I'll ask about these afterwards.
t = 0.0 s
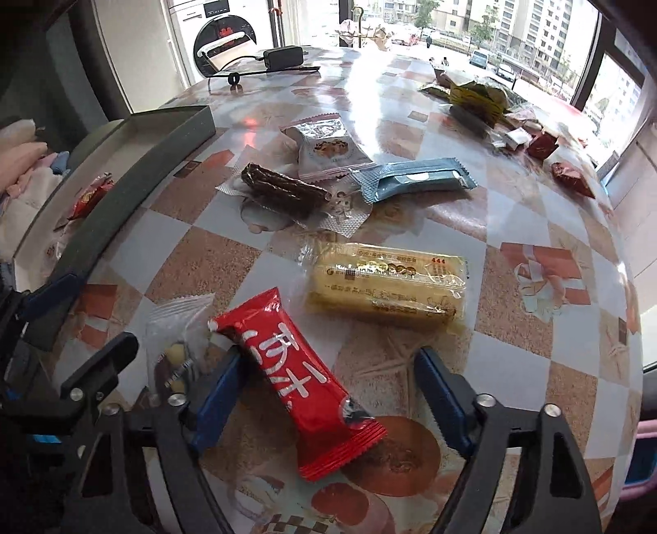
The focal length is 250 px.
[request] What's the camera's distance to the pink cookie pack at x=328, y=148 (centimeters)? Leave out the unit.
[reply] 17
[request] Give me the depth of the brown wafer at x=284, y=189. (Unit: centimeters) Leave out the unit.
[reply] 15
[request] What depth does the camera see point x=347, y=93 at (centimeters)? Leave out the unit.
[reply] 25
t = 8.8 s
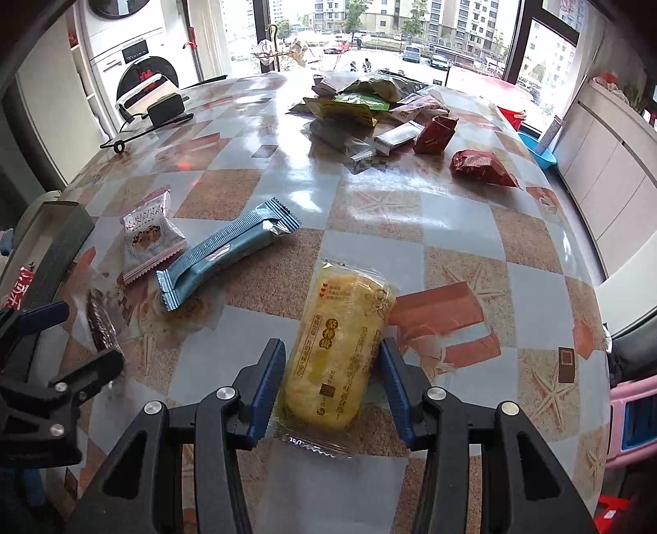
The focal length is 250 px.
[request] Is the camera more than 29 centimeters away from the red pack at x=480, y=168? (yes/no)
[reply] No
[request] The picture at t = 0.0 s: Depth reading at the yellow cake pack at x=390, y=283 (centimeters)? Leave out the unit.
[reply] 12
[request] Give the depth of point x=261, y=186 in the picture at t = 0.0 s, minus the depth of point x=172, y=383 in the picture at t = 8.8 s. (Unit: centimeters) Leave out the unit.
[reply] 5
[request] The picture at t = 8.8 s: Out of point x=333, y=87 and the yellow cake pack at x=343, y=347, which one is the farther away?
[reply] point x=333, y=87
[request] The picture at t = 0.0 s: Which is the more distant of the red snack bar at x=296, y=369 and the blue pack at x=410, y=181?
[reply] blue pack
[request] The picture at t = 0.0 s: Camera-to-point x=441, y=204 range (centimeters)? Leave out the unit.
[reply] 16
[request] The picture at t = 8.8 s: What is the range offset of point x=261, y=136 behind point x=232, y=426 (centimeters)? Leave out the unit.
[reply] 17
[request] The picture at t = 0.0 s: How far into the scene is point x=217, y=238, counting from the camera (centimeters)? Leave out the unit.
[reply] 15
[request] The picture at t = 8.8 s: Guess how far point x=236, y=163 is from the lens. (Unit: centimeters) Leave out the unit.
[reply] 21
